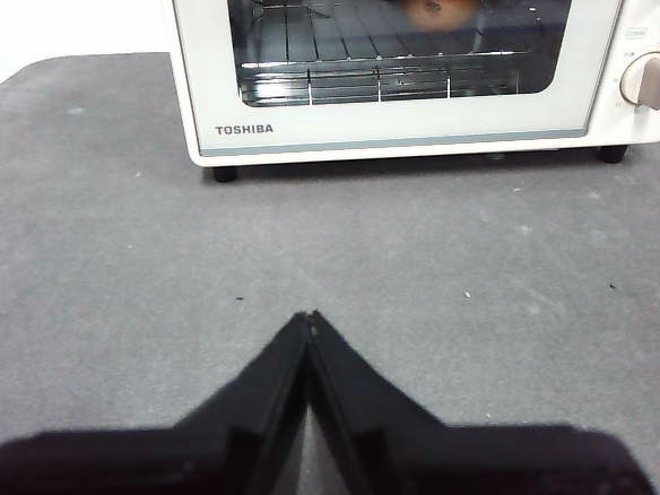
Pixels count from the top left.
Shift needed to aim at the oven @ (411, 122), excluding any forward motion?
Just 7.6 cm right and 0.9 cm up.
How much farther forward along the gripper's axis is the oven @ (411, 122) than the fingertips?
Close to 27.6 cm.
